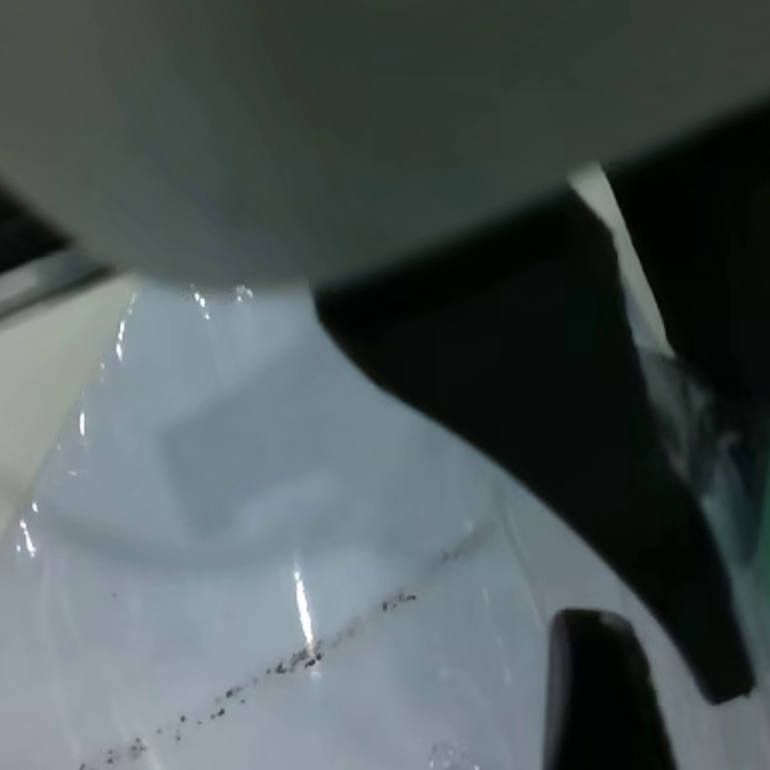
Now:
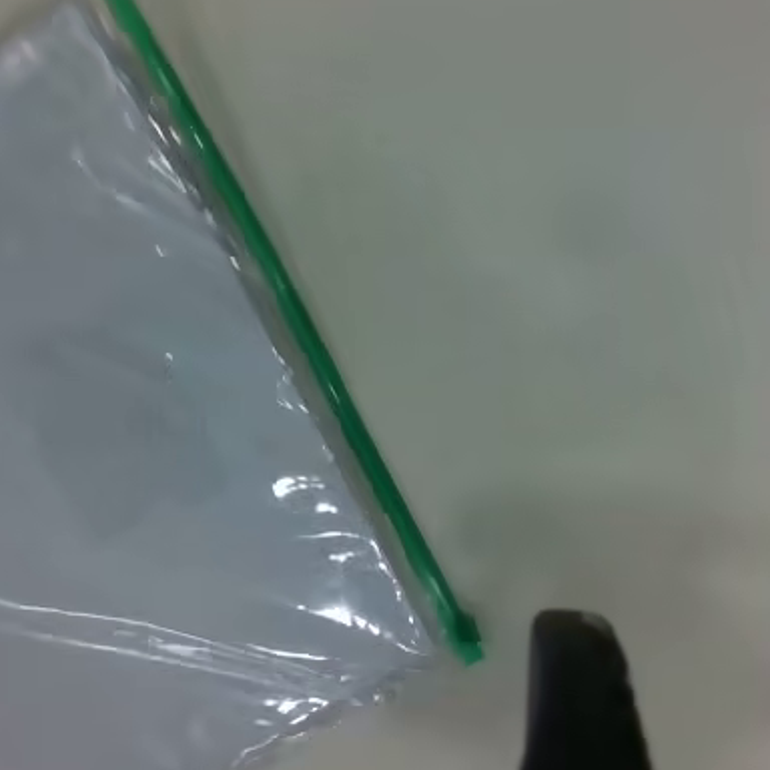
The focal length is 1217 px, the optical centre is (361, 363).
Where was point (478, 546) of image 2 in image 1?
out of view
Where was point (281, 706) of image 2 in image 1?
out of view
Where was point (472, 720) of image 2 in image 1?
out of view
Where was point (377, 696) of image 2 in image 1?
out of view
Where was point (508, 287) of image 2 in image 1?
out of view
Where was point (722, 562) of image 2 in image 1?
out of view
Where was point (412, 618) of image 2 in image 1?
out of view
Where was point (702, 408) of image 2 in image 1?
out of view
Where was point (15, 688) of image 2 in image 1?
out of view
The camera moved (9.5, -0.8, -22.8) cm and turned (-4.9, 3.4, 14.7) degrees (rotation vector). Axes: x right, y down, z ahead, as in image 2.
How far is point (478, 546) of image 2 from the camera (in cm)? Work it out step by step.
In image 1: out of view, so can't triangulate
Depth by eye ≈ 49.8 cm
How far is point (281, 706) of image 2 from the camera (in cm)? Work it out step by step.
In image 1: out of view, so can't triangulate
Depth by eye ≈ 49.2 cm
